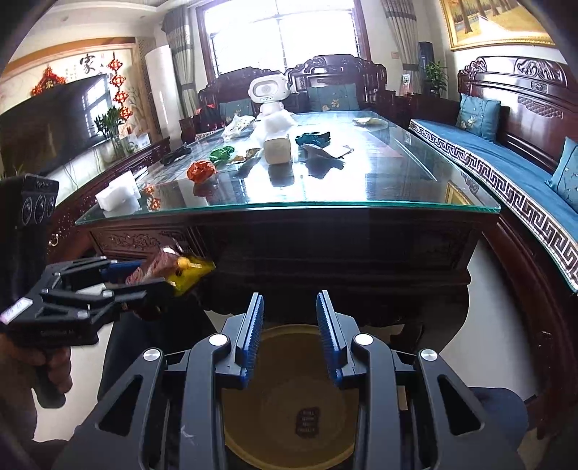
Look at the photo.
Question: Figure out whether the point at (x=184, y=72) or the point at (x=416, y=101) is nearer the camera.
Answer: point at (x=416, y=101)

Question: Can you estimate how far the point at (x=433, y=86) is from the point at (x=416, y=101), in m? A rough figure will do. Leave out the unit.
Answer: 0.5

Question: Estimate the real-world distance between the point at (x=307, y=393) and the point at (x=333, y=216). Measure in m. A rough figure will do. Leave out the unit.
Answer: 0.5

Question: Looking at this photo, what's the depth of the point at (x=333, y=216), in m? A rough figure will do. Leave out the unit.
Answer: 0.3

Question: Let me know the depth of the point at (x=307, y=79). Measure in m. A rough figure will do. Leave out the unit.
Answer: 2.0

